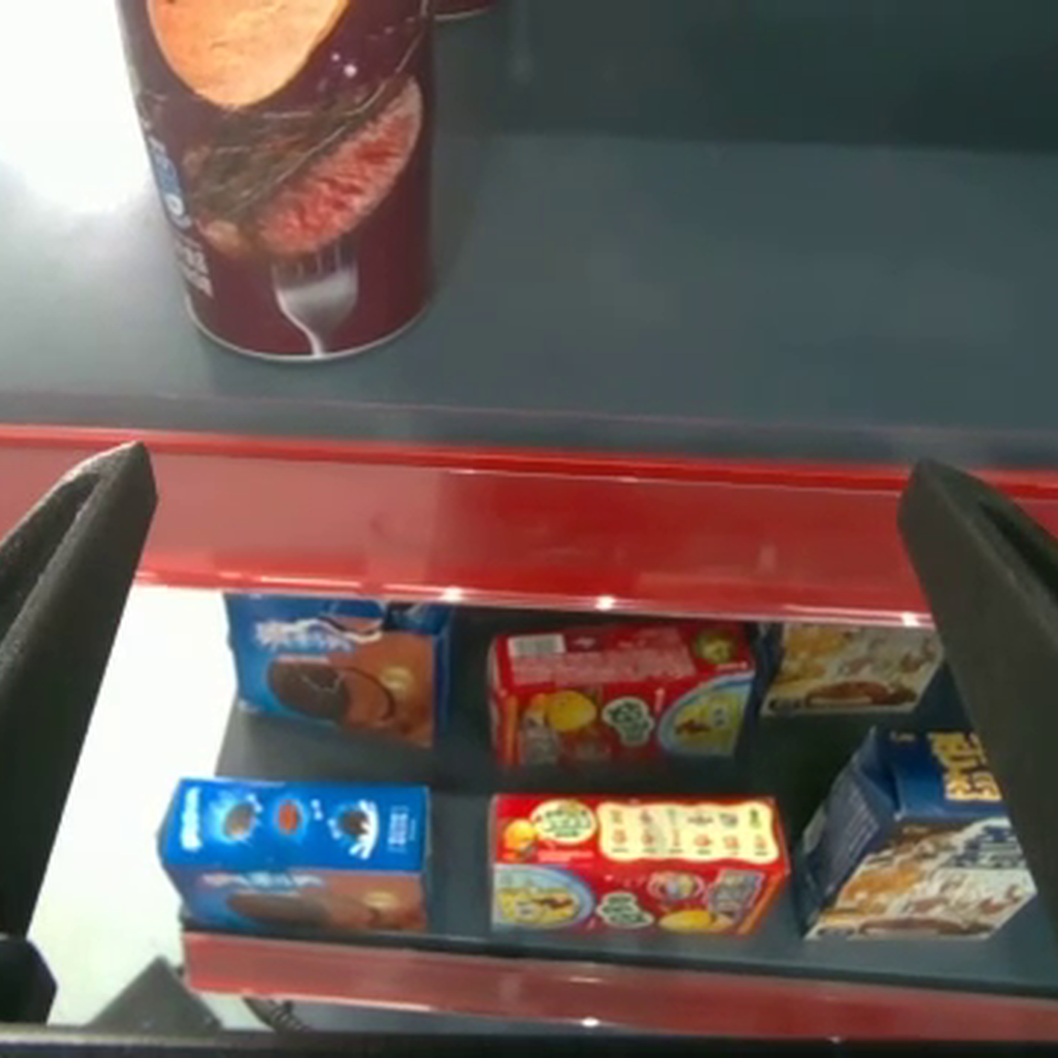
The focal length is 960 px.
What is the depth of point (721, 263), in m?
0.260
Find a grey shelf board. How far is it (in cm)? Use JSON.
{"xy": [850, 230], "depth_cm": 26.9}
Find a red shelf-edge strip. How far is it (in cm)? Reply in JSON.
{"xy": [571, 530], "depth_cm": 22.7}
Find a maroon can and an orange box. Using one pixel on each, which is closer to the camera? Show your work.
Maroon can: pixel (283, 83), depth: about 18.9 cm
Orange box: pixel (621, 865), depth: about 47.3 cm
Comparison: 18.9 < 47.3
Answer: maroon can
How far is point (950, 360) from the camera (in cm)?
23.4
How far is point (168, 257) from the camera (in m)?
0.265
